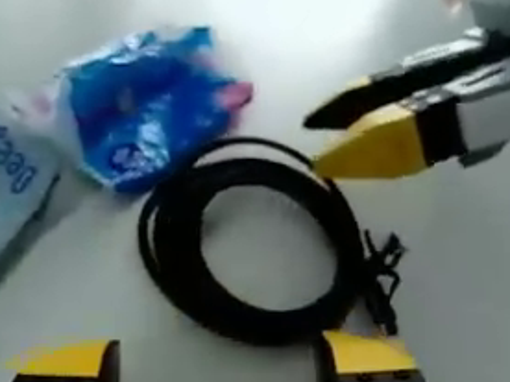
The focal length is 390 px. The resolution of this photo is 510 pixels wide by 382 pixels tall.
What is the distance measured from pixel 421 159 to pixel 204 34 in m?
0.181

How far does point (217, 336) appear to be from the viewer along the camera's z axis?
0.505 ft

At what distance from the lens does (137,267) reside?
0.163 m

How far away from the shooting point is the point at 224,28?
352 millimetres

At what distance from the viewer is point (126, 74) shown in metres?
0.202

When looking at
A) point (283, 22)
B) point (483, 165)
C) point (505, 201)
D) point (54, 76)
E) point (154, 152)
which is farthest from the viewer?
point (283, 22)

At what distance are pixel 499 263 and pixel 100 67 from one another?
0.954 ft

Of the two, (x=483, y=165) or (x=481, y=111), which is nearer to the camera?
(x=481, y=111)

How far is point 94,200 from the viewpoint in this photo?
17.9cm

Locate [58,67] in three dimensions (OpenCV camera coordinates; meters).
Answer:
(-0.136, -0.087, 0.240)

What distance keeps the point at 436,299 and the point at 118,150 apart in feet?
0.637

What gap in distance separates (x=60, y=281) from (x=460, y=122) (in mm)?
169

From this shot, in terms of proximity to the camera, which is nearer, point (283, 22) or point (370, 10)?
point (283, 22)

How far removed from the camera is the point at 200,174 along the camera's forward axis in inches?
7.61

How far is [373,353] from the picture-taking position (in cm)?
10.4

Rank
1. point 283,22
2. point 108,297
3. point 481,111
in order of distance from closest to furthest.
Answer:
point 481,111 → point 108,297 → point 283,22

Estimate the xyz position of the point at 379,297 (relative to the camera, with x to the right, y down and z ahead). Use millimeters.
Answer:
(63, 53, 184)

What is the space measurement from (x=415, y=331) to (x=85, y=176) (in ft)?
0.617

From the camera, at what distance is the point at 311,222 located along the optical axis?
214mm

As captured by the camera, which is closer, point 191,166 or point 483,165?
point 191,166

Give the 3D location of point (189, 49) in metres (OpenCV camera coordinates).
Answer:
(-0.043, -0.095, 0.249)

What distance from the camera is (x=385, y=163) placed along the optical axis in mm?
144
